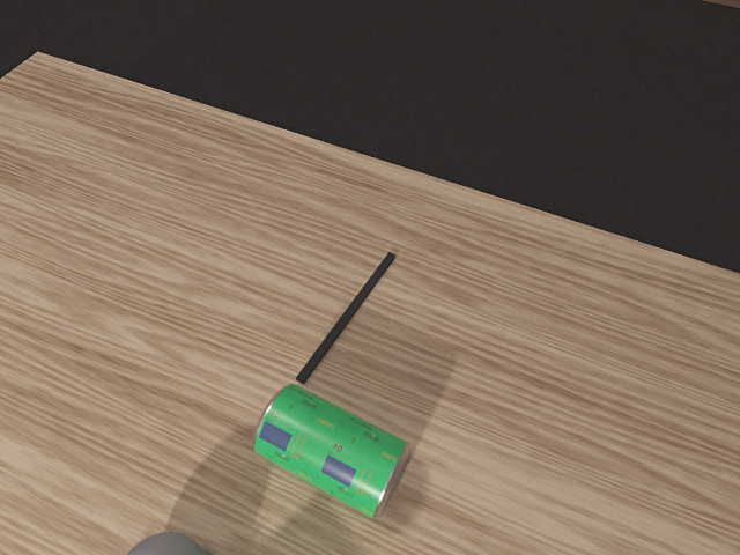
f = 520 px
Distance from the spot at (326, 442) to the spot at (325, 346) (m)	0.130 m
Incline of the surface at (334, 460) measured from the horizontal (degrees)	27°
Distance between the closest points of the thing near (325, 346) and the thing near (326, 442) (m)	0.022 m
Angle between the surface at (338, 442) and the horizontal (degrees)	2°
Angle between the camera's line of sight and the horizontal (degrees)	56°
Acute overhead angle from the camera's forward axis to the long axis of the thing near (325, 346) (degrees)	30°
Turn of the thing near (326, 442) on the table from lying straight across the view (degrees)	27°
